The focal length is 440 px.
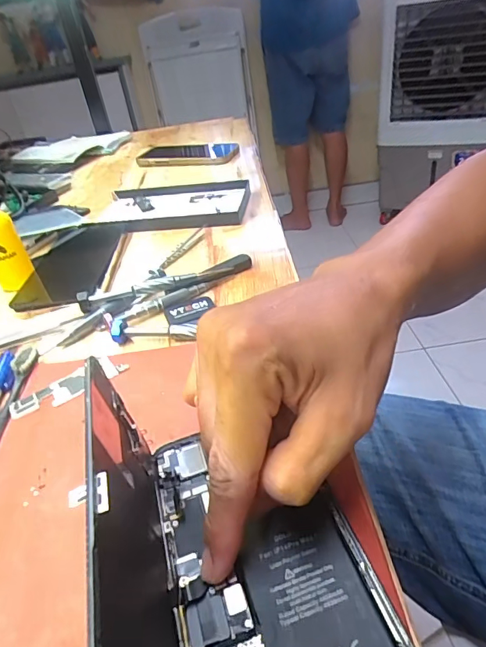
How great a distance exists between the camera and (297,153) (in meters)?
1.73

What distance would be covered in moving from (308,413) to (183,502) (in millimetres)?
79

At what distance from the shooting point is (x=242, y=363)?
0.16 m

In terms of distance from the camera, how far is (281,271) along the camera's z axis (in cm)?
39.1

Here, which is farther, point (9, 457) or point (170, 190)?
point (170, 190)

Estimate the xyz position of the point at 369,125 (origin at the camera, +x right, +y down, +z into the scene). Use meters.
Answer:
(0.481, -0.755, 1.679)

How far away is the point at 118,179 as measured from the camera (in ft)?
2.28

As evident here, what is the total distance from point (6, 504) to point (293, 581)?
0.15 m

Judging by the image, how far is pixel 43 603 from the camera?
18.4cm

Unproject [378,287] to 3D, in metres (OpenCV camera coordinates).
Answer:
(0.062, -0.017, 0.203)

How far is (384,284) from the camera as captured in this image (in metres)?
0.21

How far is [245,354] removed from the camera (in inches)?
6.16

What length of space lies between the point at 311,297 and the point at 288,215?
1.78 meters

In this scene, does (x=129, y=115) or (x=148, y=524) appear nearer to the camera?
(x=148, y=524)

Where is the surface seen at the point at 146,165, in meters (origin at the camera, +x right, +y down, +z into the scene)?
(-0.150, -0.247, 0.691)

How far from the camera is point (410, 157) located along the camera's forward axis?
5.203ft

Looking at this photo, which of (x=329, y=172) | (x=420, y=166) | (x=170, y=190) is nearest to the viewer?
(x=170, y=190)

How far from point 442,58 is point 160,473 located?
63.03 inches

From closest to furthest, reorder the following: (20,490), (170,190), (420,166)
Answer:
(20,490) → (170,190) → (420,166)

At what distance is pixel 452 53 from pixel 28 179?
1.33 m

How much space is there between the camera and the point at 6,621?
0.18m

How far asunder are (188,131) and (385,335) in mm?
793

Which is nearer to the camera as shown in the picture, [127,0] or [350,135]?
[127,0]
